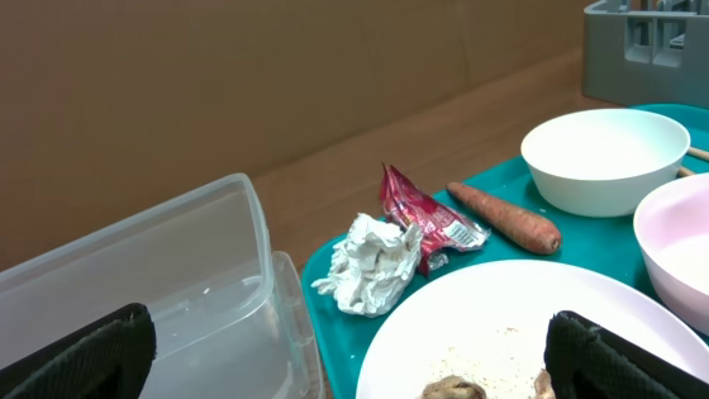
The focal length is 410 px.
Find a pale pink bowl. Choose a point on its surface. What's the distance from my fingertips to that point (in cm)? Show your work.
Where the fingertips would meet: at (348, 326), depth ≈ 9.5 cm
Pale pink bowl: at (681, 210), depth ≈ 27.1 cm
Ahead = object depth - fingertip depth = 27.1 - 9.5 = 17.6 cm
Right of the fingertips ≈ 22.1 cm
Down from the fingertips ≈ -1.4 cm
Total distance = √(ahead² + right² + down²) = √(17.6² + 22.1² + (-1.4)²) = 28.3 cm
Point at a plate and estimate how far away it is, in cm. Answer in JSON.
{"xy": [507, 294], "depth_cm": 28.2}
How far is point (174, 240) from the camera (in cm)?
37.0
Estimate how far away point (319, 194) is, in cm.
51.6
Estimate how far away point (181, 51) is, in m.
0.533
